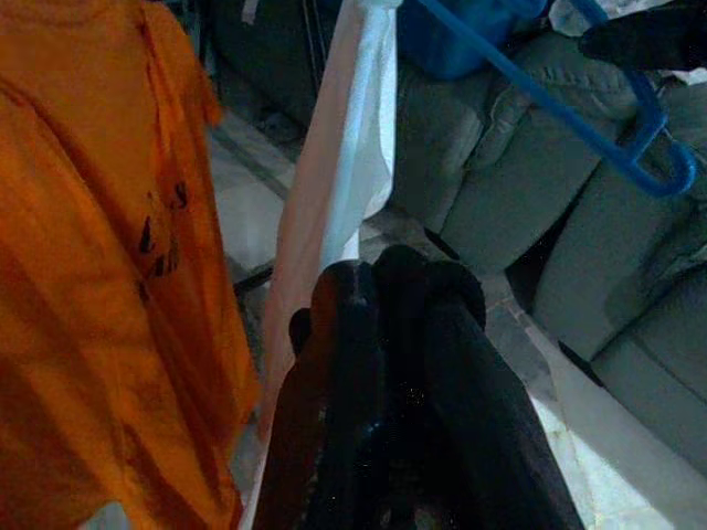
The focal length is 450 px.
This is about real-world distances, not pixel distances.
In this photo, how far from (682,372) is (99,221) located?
80.9cm

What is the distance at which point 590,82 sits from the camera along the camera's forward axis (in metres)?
0.632

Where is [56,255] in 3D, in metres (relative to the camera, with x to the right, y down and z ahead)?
(-0.115, -0.003, 0.170)

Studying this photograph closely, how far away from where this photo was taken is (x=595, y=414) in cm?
88.6

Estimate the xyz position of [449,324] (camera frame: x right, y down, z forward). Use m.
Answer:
(0.014, 0.009, 0.069)

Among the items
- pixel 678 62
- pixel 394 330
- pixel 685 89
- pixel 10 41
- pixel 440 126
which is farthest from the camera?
pixel 440 126

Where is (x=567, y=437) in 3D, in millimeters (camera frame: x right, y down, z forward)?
(409, 338, 859)

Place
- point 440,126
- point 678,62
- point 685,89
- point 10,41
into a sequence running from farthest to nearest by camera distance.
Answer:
point 440,126, point 685,89, point 678,62, point 10,41

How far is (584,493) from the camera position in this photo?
80.5 cm

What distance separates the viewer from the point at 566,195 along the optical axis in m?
0.751

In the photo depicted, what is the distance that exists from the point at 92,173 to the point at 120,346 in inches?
3.13

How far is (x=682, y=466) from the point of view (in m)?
0.843

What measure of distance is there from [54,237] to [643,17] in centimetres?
30.0

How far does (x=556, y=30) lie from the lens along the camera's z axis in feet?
2.218

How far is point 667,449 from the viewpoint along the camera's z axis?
857 millimetres

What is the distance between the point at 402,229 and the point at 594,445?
61.7 centimetres

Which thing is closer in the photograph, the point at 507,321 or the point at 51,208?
the point at 51,208

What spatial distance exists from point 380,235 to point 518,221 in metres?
0.376

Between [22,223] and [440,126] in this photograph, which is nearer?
[22,223]

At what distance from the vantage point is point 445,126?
2.582 feet

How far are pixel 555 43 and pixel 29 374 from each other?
757 millimetres

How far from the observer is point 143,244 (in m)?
0.240

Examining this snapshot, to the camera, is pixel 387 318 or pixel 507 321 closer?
pixel 387 318
